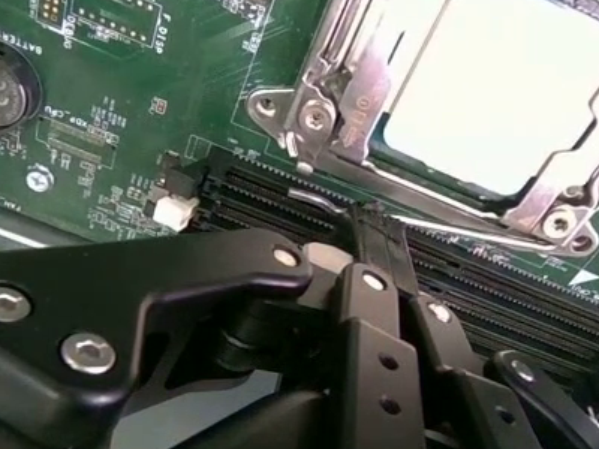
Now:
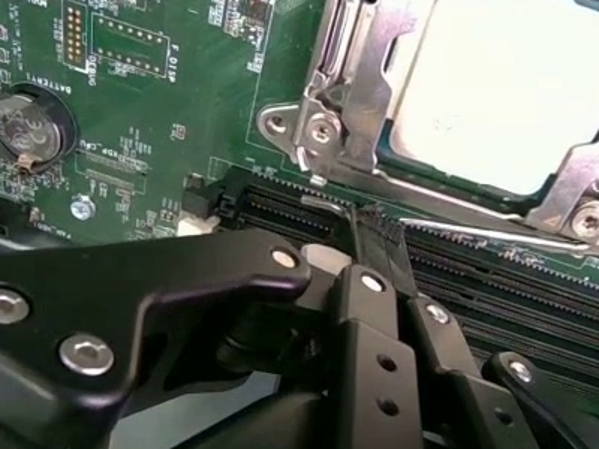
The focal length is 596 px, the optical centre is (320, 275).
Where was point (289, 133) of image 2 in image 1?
[279, 117]
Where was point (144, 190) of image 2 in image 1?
[112, 165]
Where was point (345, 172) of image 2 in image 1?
[331, 161]
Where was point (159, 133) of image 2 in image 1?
[137, 106]
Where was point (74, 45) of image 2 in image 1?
[51, 2]
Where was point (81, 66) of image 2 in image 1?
[57, 26]
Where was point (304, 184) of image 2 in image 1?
[287, 170]
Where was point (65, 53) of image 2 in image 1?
[39, 9]
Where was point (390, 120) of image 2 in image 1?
[386, 113]
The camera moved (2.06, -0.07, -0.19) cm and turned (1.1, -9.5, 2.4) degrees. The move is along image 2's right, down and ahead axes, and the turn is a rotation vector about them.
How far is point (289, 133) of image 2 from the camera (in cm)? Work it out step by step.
Match in image 1: (279, 117)
Lens distortion: small
Without the rotation = (279, 117) rotated by (-1.1, 9.5, -2.4) degrees = (372, 129)
Parallax in x = 372 - 289 = 83 px
Pixels from centre = 372 - 320 = 52 px
Depth = (focal length * move right - pixels from centre * move ahead) / parallax = (596 * 2.06 - 52 * (-0.19)) / 83 = (1227.76 - (-9.88)) / 83 = 1237.64 / 83 = 14.9 cm
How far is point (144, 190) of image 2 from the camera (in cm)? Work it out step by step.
Match in image 1: (112, 165)
Lens distortion: small
Without the rotation = (112, 165) rotated by (-1.1, 9.5, -2.4) degrees = (214, 188)
Parallax in x = 214 - 144 = 70 px
Pixels from centre = 214 - 320 = -106 px
Depth = (focal length * move right - pixels from centre * move ahead) / parallax = (596 * 2.06 - (-106) * (-0.19)) / 70 = (1227.76 - 20.14) / 70 = 1207.62 / 70 = 17.3 cm
